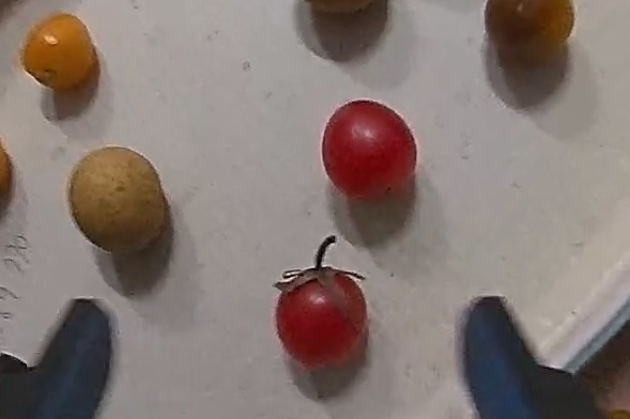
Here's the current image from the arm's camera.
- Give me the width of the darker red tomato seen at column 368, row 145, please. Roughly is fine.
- 2 cm
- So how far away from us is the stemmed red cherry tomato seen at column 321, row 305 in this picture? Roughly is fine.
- 15 cm
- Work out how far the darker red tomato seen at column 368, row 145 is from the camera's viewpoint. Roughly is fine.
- 15 cm
